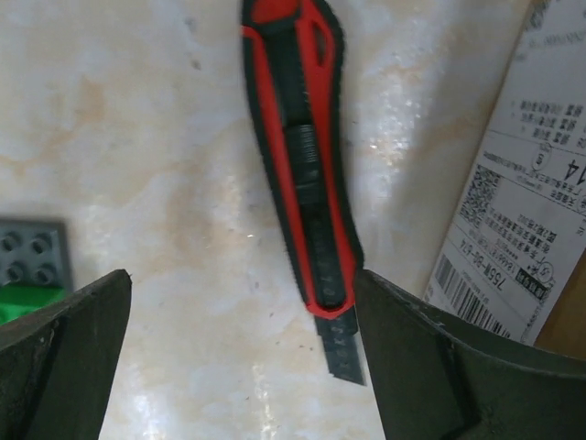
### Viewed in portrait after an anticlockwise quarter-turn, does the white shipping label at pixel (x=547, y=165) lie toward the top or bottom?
top

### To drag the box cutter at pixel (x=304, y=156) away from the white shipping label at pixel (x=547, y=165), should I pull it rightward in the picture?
no

